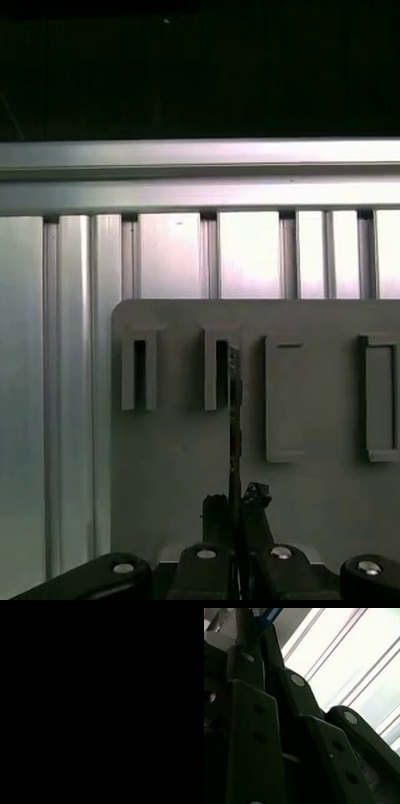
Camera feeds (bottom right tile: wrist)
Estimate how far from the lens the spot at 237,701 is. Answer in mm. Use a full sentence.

The spot at 237,701 sits 93 mm from the camera.

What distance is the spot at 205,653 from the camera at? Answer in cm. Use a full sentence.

The spot at 205,653 appears at a camera distance of 11 cm.

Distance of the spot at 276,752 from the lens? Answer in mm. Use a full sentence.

From the lens, the spot at 276,752 is about 86 mm away.

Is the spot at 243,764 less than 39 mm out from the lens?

No.

